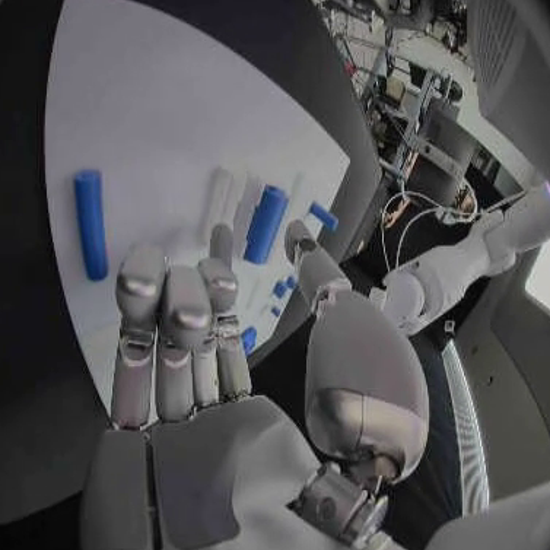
The true width of the cylinder at x=263, y=223 is 27 mm.
In camera coordinates, the board at x=155, y=98 has a depth of 82 mm.
The estimated depth of the cylinder at x=263, y=223 from the camera is 176 mm.
